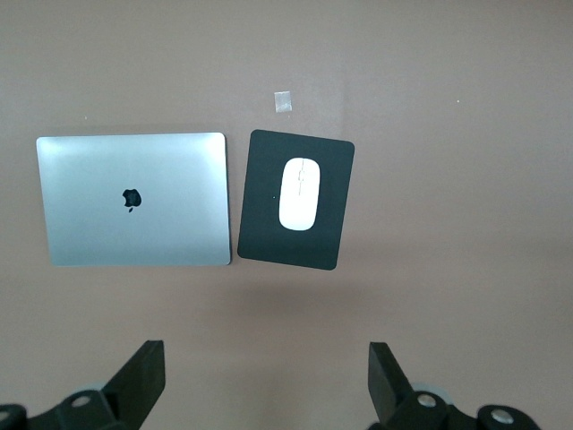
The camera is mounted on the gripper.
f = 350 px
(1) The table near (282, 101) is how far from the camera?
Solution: 52.8 cm
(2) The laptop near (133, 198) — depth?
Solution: 55.1 cm
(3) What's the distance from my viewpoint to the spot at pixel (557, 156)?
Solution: 52.3 cm
